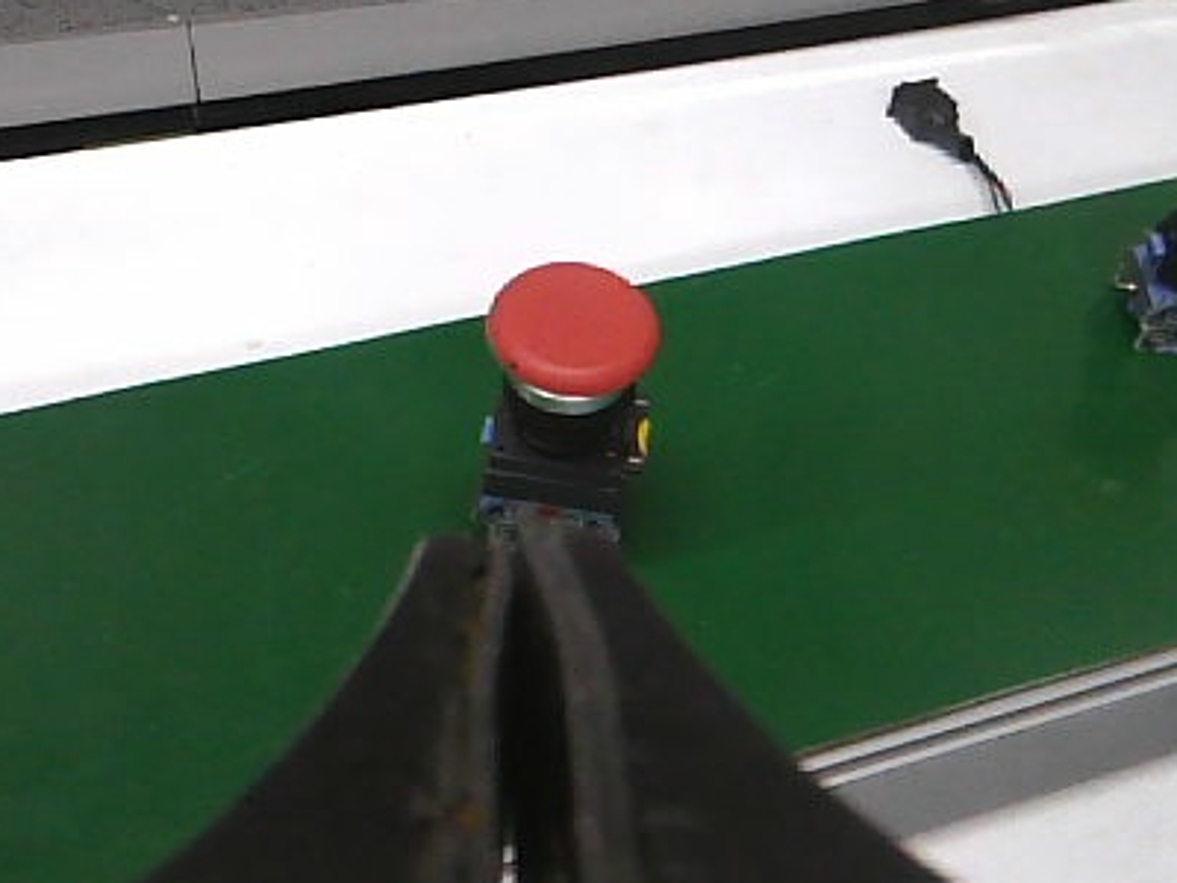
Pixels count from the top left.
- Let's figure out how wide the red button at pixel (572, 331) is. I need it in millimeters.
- About 37 mm
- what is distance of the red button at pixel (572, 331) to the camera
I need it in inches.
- About 12.3 in
